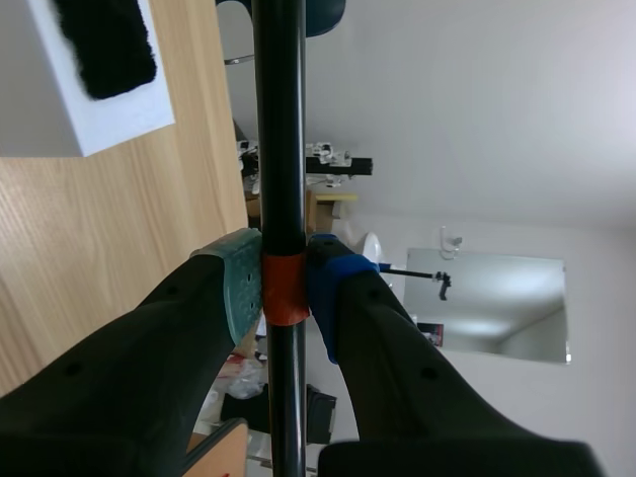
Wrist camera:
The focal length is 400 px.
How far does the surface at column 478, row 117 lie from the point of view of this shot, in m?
Approximately 1.59 m
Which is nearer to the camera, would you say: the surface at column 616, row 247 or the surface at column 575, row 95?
The surface at column 575, row 95
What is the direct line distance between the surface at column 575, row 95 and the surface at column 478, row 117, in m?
Approximately 0.34 m
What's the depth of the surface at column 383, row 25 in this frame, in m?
Approximately 1.27 m
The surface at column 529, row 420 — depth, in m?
Approximately 2.13 m
